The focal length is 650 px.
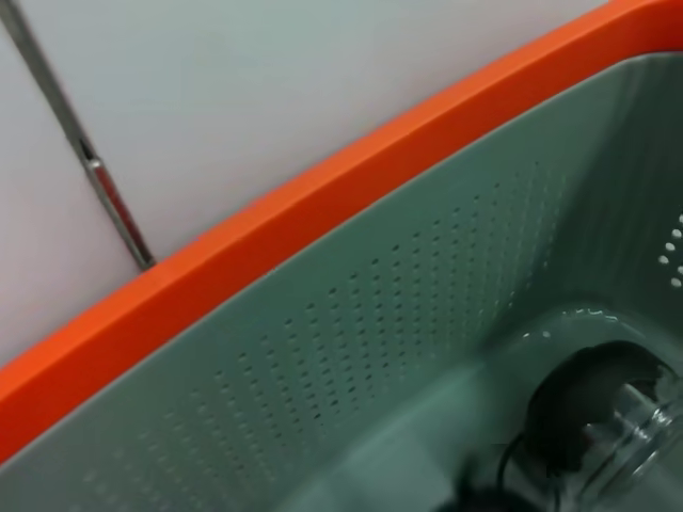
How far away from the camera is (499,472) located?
0.325 meters

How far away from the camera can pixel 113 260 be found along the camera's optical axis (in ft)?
0.677

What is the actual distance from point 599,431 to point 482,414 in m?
0.086

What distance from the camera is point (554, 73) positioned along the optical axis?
229 mm

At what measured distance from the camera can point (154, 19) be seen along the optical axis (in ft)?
0.533

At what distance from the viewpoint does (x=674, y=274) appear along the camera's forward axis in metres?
0.321

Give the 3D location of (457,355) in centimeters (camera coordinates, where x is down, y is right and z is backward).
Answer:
(5.1, 6.5, -34.7)

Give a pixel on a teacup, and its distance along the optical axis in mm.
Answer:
(597,417), 265 mm

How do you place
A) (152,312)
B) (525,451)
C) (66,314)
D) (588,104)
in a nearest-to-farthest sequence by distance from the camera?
(152,312) < (66,314) < (588,104) < (525,451)

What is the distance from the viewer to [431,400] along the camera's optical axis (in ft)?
1.144

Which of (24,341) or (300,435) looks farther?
(300,435)

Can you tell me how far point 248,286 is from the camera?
20.3 centimetres

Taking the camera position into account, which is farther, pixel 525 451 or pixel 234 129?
pixel 525 451

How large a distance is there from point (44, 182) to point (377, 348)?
159mm

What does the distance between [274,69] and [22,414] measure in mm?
119

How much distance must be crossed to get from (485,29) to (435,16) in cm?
2.6

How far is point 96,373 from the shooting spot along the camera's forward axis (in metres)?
0.185

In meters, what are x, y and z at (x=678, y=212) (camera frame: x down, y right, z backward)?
(-0.022, 0.155, -0.297)
